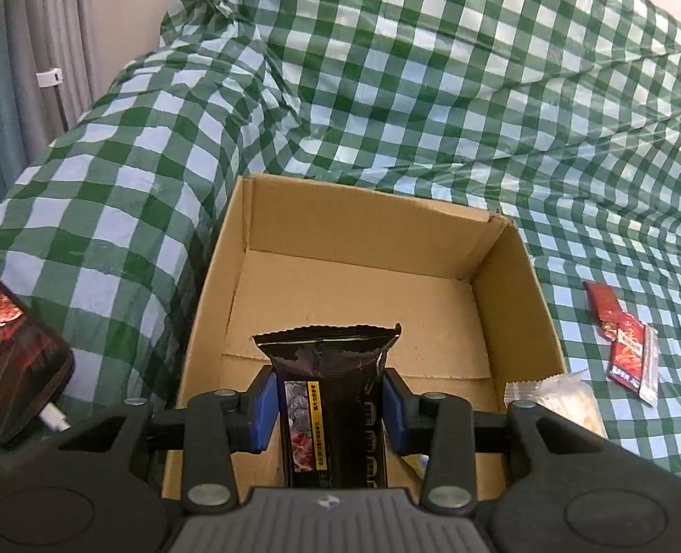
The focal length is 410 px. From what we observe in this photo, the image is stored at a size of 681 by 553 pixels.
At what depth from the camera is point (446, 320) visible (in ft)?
1.392

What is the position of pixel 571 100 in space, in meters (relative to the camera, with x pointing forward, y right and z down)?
(0.553, 0.384, -0.291)

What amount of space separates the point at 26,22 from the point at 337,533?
79.3 centimetres

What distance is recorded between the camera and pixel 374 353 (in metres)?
0.142

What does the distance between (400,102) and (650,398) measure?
0.568 metres

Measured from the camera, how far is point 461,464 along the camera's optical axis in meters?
0.069

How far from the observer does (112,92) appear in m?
0.373

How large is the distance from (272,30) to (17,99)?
481mm

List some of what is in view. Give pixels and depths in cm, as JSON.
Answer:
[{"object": "brown corrugated cardboard box", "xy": [502, 306], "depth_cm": 39.1}, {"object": "shiny black foil snack packet", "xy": [329, 383], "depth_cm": 14.1}]

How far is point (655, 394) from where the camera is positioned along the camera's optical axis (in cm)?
41.9

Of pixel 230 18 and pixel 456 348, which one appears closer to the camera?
pixel 456 348

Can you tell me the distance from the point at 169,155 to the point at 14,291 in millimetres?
189

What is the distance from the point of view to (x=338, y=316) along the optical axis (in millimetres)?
405

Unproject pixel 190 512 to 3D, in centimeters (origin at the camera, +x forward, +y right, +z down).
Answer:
(5.4, -2.4, 3.7)

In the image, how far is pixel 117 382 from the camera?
22.2 centimetres

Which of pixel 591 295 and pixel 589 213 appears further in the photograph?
pixel 589 213

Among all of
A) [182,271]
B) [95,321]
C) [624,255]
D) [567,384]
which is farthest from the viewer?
[624,255]

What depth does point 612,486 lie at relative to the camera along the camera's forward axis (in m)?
0.053
